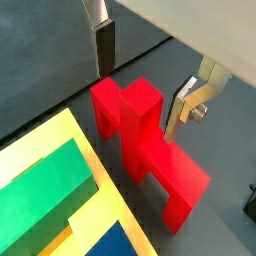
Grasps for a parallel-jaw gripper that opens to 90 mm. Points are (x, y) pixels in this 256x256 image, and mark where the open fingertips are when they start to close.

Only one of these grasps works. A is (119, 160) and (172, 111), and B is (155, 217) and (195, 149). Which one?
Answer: A

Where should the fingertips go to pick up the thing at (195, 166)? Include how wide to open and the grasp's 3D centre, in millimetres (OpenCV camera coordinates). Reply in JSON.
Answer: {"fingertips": [[118, 152], [167, 110]], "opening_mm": 68, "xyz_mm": [21, 0, 165]}

